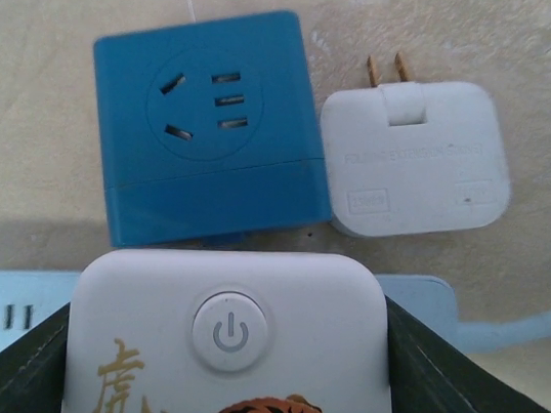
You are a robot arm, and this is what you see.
Question: In relation to the blue cube socket, is the white adapter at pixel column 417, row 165 right or left in the image?
Answer: Right

Question: is the blue cube socket too wide for a gripper opening of 0.1 m?
Answer: No

